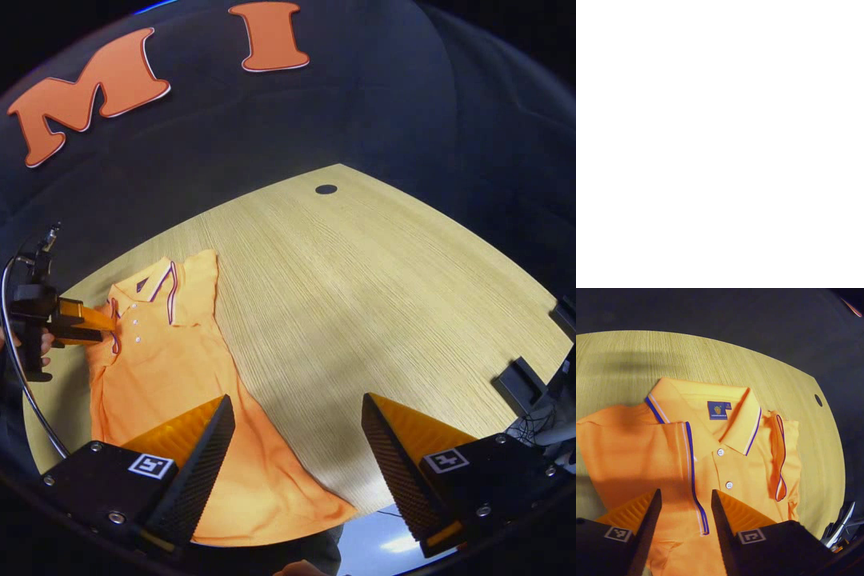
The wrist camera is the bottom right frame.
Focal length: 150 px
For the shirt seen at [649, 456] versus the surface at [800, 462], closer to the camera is the shirt seen at [649, 456].
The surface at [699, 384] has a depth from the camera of 8.5 inches.
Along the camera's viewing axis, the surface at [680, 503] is 5.7 inches out.
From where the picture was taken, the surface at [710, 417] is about 8.3 inches away.
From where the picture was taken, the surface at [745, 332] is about 10.9 inches away.
